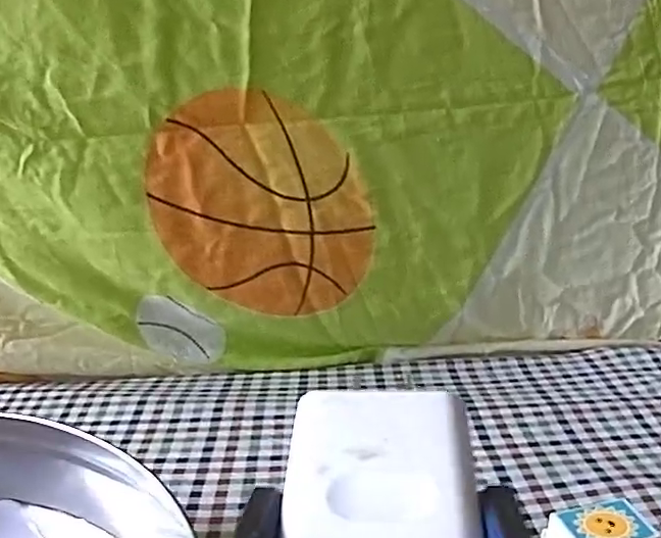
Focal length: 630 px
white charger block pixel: (378, 517)
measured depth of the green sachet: Not visible.
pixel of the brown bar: Brown bar not visible.
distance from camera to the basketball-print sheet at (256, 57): 0.394 m.
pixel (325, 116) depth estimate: 0.410 m.
